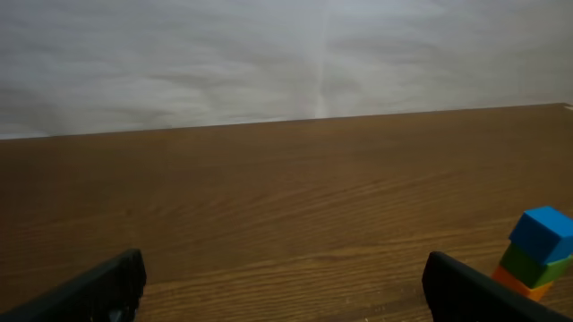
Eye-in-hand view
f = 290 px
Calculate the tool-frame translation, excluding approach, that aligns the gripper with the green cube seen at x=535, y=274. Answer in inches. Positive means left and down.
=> -7.1, 3.7
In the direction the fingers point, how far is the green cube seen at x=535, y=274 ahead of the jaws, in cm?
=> 9.3
